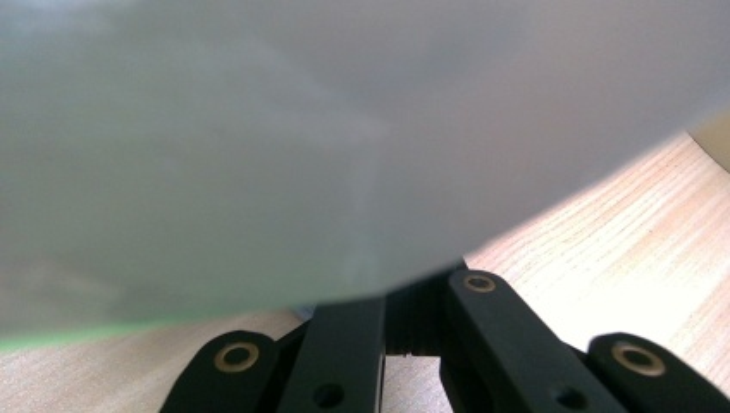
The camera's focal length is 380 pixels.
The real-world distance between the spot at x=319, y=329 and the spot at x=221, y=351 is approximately 1.5 centimeters.
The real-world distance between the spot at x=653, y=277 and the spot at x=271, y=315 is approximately 13.9 centimeters.
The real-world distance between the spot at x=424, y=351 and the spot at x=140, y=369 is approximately 7.1 centimeters.
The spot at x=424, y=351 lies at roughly 7.9 centimeters from the camera.
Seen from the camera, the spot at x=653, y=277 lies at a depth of 13.9 centimeters.
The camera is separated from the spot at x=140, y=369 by 9.3 centimeters.
